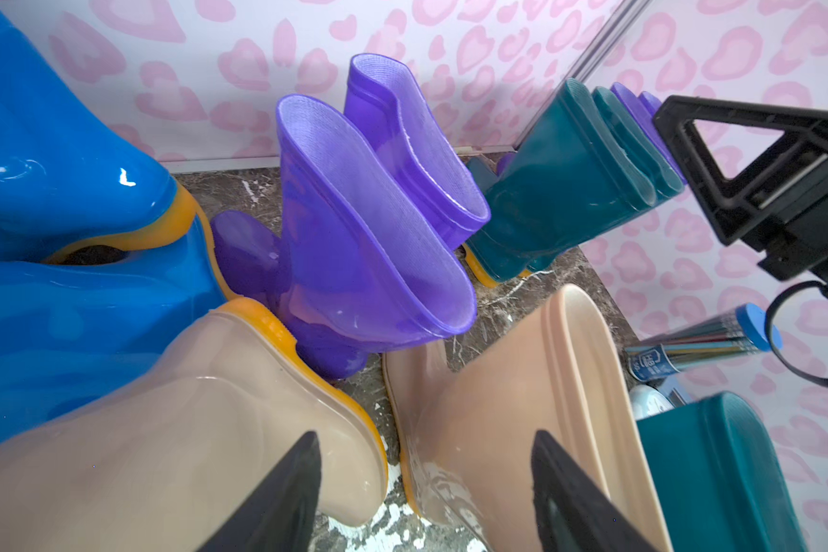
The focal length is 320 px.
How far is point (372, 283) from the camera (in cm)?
18.9
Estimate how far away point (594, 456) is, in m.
0.167
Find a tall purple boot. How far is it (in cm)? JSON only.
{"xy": [385, 109], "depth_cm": 25.3}
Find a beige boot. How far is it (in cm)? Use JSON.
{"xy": [544, 380], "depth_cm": 20.1}
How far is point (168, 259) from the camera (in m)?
0.289
